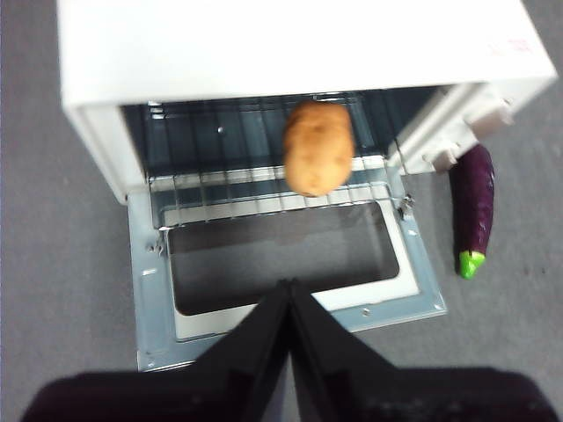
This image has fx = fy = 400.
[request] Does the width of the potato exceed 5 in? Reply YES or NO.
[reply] NO
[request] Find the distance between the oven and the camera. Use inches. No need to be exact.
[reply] 10 in
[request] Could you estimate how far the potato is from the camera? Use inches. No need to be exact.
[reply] 13 in
